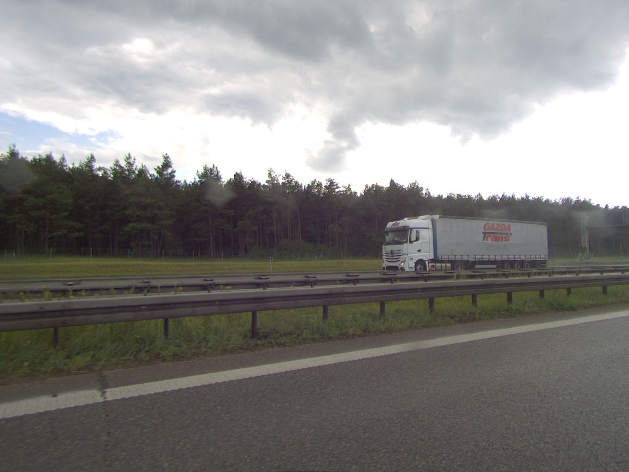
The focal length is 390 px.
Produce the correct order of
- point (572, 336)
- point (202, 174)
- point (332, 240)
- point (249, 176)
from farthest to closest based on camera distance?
point (332, 240), point (249, 176), point (202, 174), point (572, 336)

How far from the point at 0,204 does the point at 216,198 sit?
22.2 m

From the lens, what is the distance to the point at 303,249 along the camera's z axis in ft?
188

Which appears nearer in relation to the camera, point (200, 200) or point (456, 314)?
point (456, 314)

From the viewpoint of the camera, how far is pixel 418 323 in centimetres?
691

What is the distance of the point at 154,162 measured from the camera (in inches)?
2075

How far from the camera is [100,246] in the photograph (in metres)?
52.8

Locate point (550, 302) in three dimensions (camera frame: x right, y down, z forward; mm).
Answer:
(5569, 1510, 9208)

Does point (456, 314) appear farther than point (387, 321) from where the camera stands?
Yes

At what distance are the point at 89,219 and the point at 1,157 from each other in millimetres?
12766

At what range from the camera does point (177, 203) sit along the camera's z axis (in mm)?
50285

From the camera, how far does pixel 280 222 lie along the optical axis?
2512 inches

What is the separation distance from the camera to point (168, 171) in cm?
5332

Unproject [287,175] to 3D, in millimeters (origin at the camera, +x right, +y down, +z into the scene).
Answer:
(-3666, -8067, 53609)

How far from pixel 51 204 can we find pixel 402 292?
153ft

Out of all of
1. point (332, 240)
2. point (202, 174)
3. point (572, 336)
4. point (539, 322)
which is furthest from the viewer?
point (332, 240)

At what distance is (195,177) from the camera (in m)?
54.8

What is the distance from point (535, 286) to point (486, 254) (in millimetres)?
19954

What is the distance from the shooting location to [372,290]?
23.2ft

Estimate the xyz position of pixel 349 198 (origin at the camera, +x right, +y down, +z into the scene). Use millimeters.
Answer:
(5418, -5569, 60573)

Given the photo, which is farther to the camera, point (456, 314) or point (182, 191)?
point (182, 191)

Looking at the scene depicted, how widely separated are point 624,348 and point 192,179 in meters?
54.6

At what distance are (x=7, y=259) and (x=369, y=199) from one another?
150 ft
